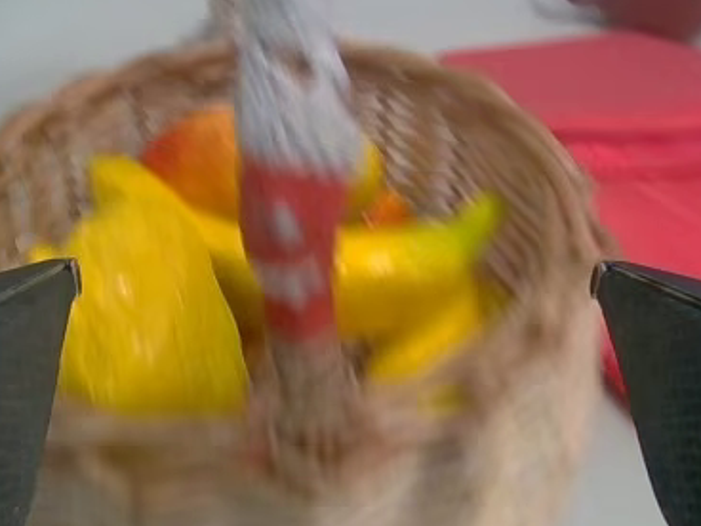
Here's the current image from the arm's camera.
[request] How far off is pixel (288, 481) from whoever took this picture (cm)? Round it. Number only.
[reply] 14
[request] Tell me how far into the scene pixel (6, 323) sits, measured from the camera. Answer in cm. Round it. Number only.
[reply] 8
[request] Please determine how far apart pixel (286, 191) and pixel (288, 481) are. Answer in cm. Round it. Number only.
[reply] 6
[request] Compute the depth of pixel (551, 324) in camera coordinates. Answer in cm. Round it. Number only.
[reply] 16
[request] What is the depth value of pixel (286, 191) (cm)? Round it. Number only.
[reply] 11
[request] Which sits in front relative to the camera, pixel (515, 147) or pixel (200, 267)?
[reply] pixel (200, 267)
